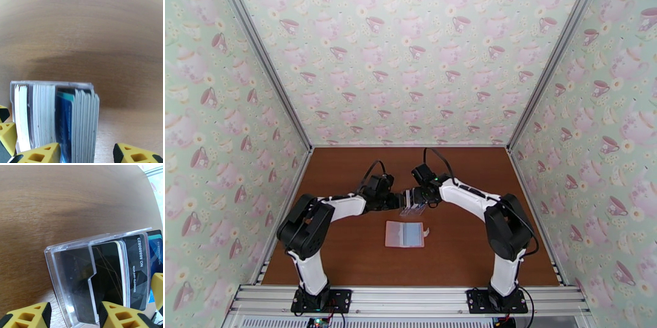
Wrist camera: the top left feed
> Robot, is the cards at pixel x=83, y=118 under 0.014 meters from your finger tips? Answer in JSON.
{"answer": false}
